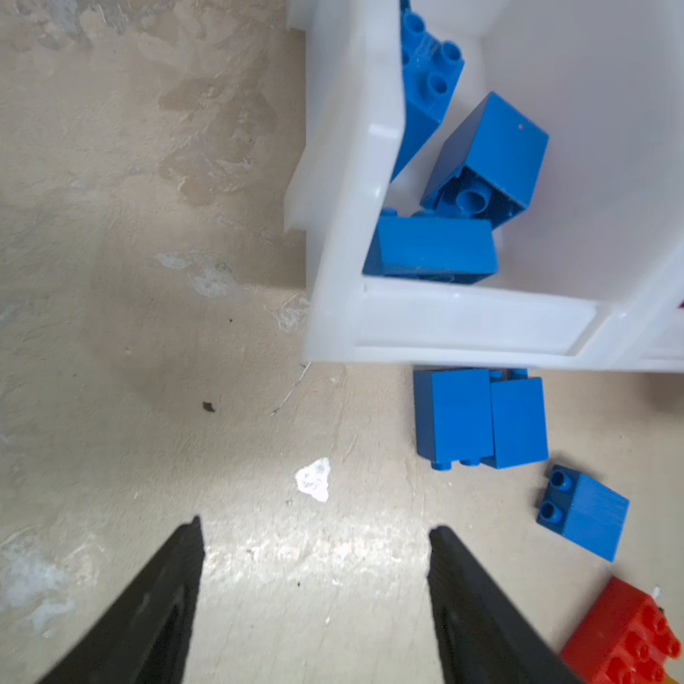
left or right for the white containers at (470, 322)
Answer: Right.
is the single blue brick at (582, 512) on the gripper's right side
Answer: yes
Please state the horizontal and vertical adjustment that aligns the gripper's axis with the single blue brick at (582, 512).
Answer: 135 mm to the right, then 75 mm down.
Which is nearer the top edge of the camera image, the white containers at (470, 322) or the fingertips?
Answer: The white containers at (470, 322).
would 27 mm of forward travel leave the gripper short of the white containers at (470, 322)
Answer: yes
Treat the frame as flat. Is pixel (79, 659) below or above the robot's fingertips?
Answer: Below.
